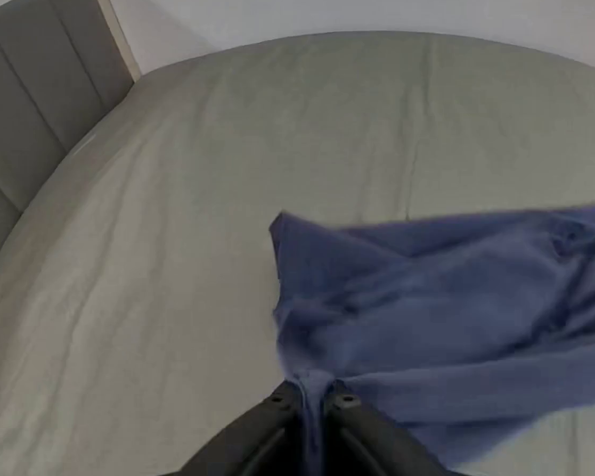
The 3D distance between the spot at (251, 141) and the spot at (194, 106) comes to 18.1 centimeters.
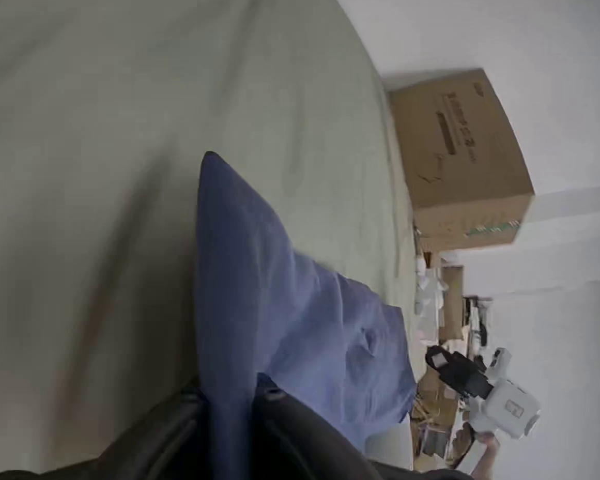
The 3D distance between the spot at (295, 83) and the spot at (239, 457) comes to 31.1 centimeters.
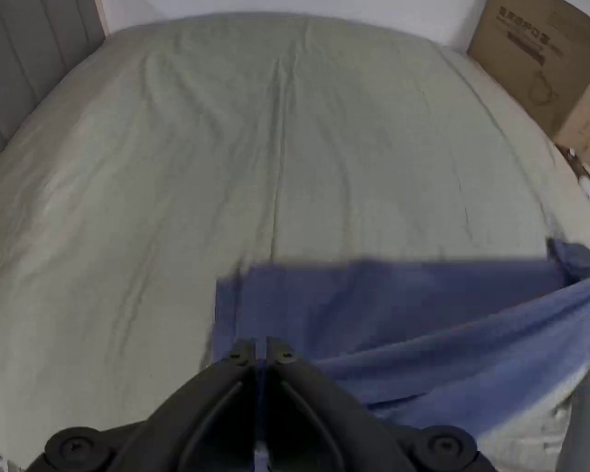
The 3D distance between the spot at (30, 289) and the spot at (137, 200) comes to 15.9 centimeters.
